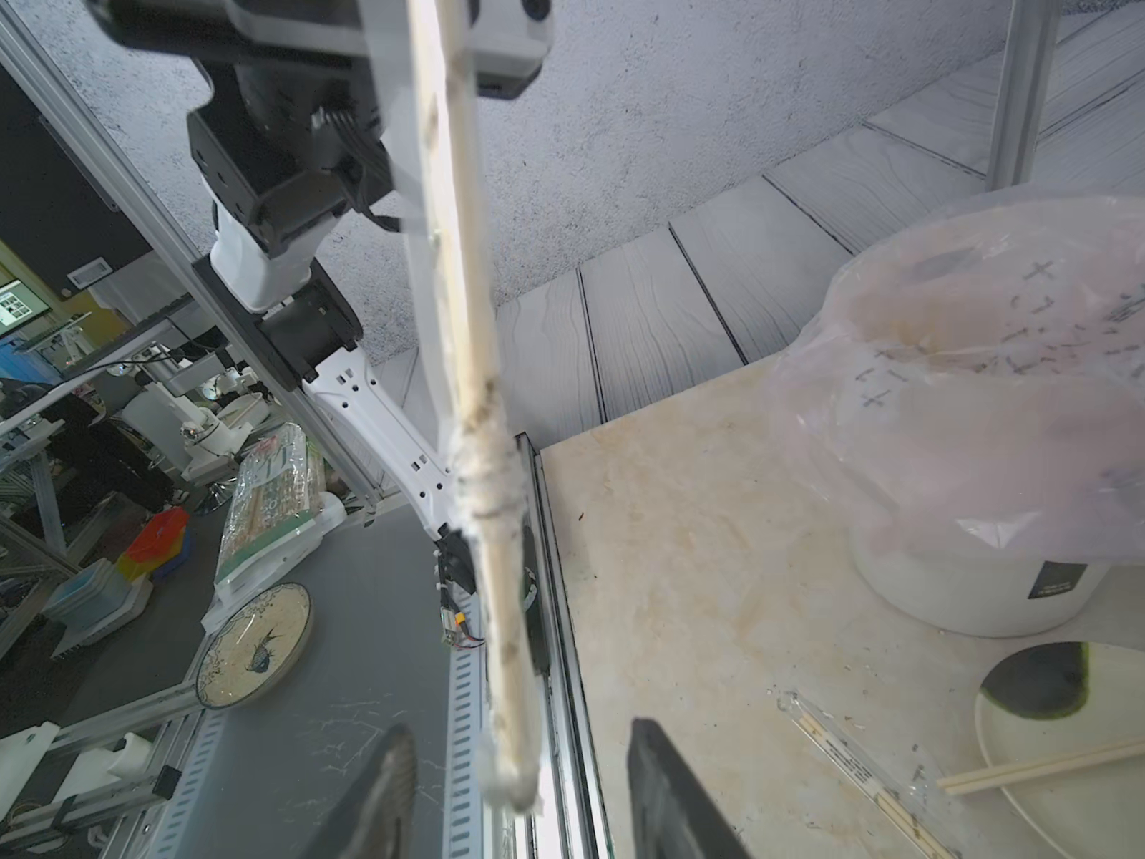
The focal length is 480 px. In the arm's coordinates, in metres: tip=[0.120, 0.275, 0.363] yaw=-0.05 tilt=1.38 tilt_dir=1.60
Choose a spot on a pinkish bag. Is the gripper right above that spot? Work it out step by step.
Pinkish bag: at (999, 372)
Going straight down, the gripper lands: below the picture
Gap right in the picture ≈ 0.208 m
Gap up in the picture ≈ 0.171 m
Picture right, in the arm's axes = (cos(yaw), sin(yaw)) = (cos(-0.05), sin(-0.05)) = (0.999, -0.050)
Picture up, in the arm's axes = (-sin(yaw), cos(yaw)) = (0.050, 0.999)
Move = gap right × picture right + gap up × picture up = 0.208 × (0.999, -0.050) + 0.171 × (0.050, 0.999) = (0.216, 0.160) m
New position = tip + move = (0.120, 0.275) + (0.216, 0.160) = (0.336, 0.435) m
Length of the move = √(0.216² + 0.160²) = 0.269 m
Lined up (within 0.02 m)? 0.269 ≥ 0.02, so no
